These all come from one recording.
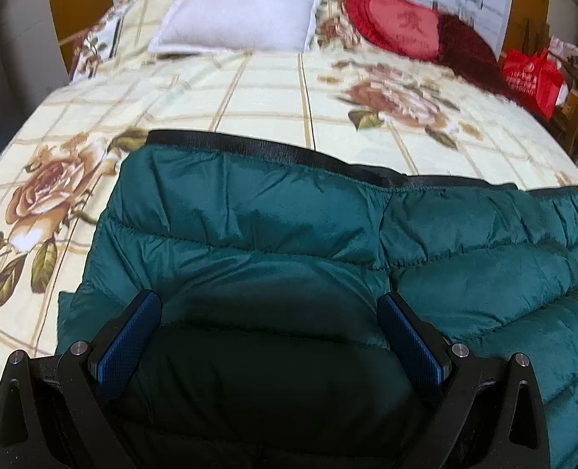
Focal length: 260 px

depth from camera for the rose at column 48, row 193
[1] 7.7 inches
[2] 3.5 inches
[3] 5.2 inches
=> 1
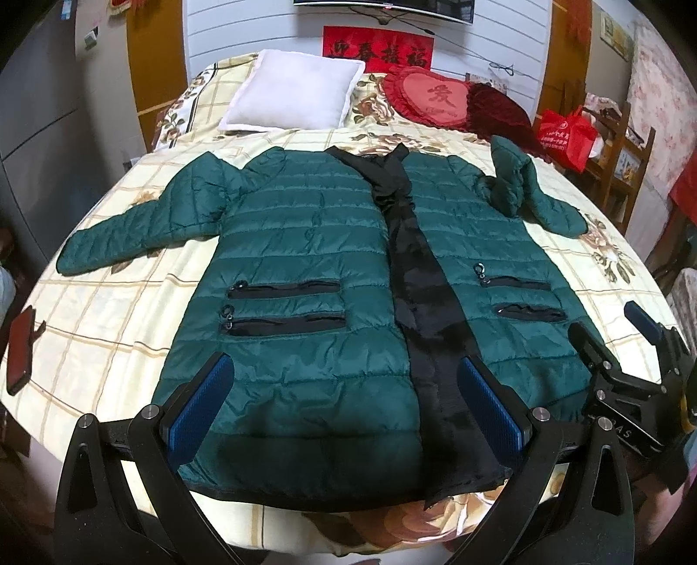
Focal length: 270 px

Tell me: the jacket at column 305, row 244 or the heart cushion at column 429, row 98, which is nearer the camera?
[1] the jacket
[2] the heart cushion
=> 1
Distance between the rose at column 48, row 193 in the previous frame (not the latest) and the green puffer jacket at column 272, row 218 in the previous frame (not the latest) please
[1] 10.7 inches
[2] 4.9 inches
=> 1
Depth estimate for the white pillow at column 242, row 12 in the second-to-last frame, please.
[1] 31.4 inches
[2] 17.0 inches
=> 2
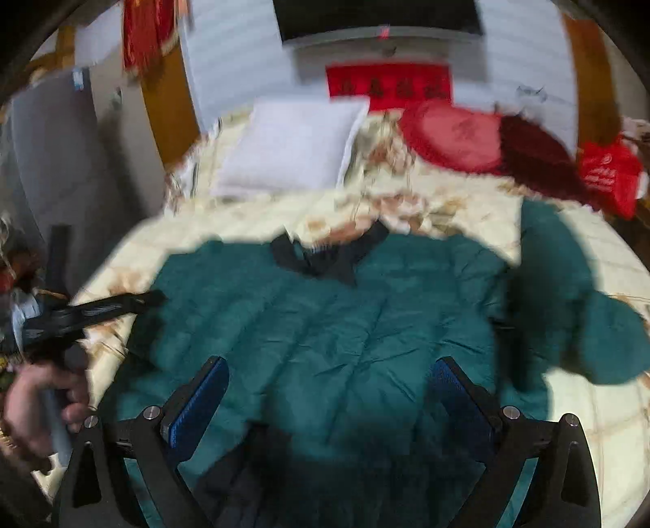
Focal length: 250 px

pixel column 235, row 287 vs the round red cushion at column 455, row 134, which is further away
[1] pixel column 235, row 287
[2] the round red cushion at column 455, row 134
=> 2
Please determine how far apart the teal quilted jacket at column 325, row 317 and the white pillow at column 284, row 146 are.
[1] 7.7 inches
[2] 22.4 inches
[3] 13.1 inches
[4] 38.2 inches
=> 2
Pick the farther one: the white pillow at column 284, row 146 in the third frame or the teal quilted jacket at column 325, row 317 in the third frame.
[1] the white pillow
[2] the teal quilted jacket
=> 1
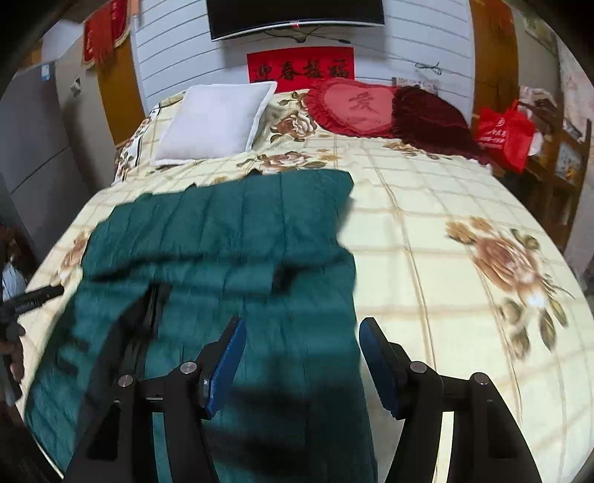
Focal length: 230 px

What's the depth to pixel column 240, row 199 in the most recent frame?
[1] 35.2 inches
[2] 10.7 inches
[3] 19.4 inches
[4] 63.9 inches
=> 2
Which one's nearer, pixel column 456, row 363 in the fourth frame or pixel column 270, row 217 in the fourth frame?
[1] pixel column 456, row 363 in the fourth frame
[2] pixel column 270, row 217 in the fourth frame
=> 1
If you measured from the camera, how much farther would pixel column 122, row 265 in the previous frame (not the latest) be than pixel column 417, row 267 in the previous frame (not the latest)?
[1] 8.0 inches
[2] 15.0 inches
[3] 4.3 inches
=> 1
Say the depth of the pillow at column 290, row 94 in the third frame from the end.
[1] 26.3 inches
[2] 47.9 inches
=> 1
